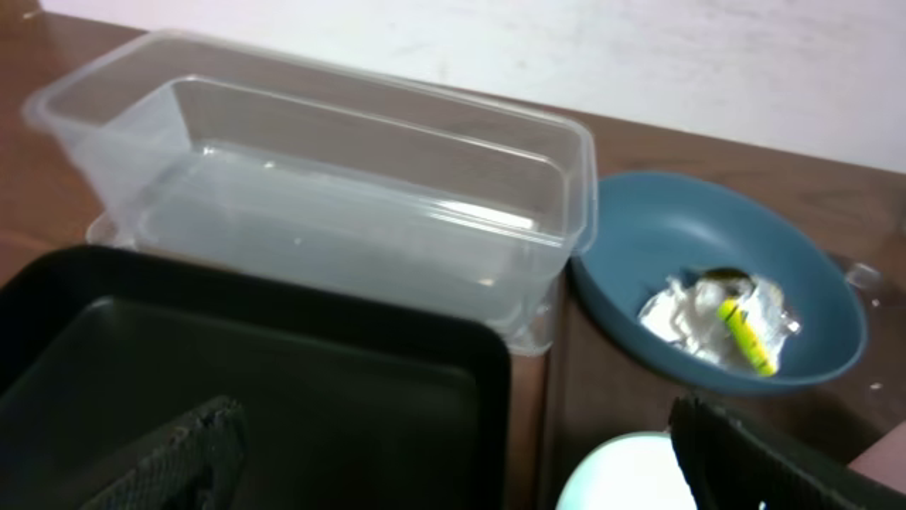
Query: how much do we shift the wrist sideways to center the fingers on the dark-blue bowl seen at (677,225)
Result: It's 19.3 centimetres right.
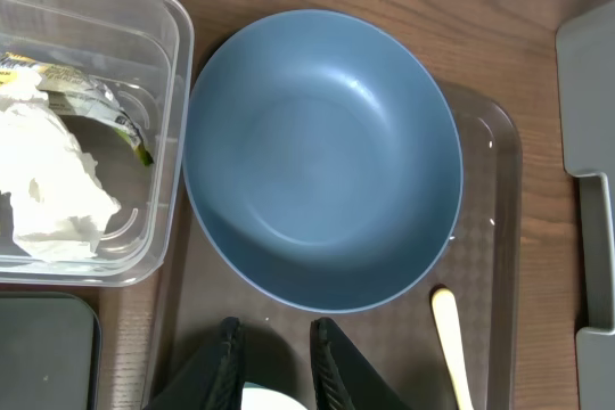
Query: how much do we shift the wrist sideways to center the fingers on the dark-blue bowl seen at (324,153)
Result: It's 3.9 centimetres right.
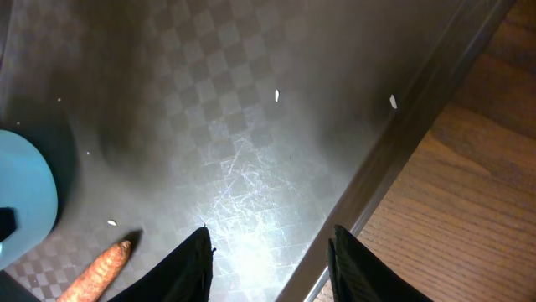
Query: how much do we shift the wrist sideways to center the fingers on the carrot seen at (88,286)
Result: It's 13.1 centimetres left.
